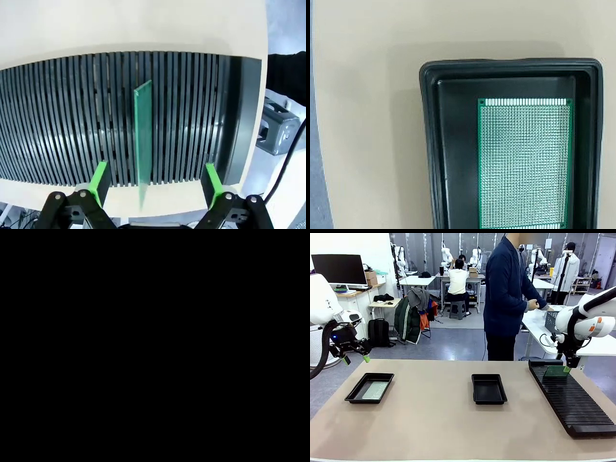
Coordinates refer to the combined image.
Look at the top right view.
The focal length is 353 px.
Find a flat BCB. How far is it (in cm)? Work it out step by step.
Pixel: (526, 165)
Edges: (479, 167), (570, 165)
Apparent size = √((570 - 479)² + (167 - 165)²) = 91 px
True size ≈ 7.9 cm
Depth = focal length × true size / apparent size = 353 × 7.9 / 91 = 30.6 cm
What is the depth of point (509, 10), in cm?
27.2
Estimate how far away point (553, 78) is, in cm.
28.4
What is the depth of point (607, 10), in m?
0.285
